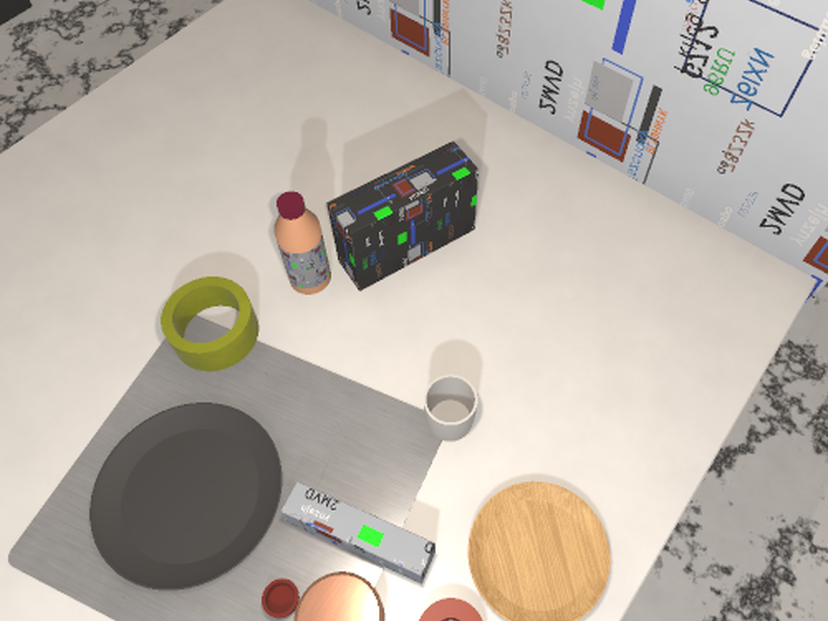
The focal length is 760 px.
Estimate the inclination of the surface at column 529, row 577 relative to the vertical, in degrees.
90
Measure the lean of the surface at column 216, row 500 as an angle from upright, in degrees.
90
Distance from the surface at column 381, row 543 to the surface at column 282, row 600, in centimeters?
11.6
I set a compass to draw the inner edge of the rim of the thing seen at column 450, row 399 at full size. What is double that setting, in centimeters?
5.2
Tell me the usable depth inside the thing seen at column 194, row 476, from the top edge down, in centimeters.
1.2
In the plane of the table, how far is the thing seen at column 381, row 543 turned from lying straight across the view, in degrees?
25
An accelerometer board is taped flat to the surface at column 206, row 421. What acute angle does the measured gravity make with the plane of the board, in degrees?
69
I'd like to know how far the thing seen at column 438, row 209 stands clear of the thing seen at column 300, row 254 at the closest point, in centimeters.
1.5
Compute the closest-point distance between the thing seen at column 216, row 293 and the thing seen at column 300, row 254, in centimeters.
5.6
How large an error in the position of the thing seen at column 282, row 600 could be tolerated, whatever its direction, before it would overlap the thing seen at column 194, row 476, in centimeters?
3.6
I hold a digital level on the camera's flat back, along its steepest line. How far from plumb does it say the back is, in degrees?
60
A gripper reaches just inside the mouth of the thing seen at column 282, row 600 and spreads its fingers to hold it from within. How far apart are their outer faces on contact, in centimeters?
2.9
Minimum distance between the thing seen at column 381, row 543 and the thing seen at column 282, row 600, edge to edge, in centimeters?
5.0
